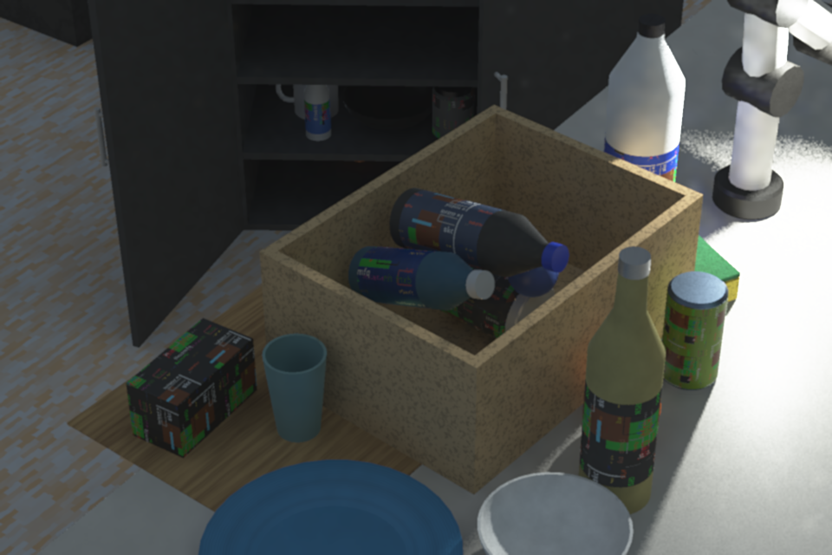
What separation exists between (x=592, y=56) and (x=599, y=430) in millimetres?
1546

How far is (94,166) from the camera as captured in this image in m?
3.719

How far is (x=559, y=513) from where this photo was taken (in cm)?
175.5

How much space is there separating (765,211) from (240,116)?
4.743 ft

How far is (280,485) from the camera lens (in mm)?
1780

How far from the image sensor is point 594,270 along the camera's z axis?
1814 millimetres

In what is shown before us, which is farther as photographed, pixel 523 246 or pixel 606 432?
pixel 523 246

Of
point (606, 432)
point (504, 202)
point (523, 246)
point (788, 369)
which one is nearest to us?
point (606, 432)

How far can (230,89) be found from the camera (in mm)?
3314

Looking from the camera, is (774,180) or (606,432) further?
(774,180)

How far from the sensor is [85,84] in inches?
157.39

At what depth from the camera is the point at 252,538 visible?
172.9cm

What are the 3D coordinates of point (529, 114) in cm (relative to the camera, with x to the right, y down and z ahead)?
(20.8, -29.9, 315.1)

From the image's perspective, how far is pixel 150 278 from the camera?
3189mm

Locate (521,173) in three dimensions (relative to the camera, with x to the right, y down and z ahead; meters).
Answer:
(0.128, -0.126, 2.091)

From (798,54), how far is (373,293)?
3.093 ft

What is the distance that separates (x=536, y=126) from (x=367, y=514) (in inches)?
21.49

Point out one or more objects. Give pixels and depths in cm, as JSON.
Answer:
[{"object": "box", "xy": [191, 387], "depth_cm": 181.2}]
